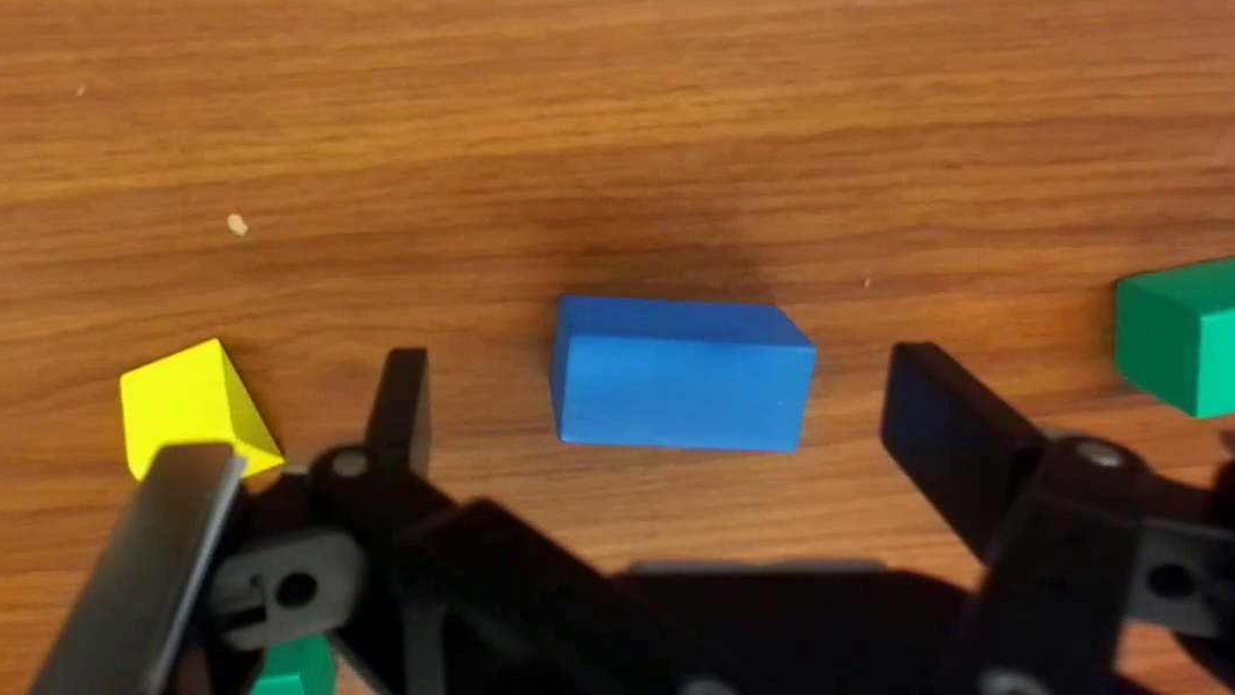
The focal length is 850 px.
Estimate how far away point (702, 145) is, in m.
0.22
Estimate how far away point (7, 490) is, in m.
0.24
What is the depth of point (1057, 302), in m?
0.24
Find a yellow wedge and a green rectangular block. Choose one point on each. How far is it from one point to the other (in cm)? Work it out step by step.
Yellow wedge: at (180, 398), depth ≈ 22.2 cm
Green rectangular block: at (1195, 332), depth ≈ 21.4 cm
Offset in the image plane ≈ 26.1 cm
Depth offset = 22.2 - 21.4 = 0.8 cm
Distance = √(offset in the image plane² + depth offset²) = √(26.1² + 0.8²) = 26.1 cm
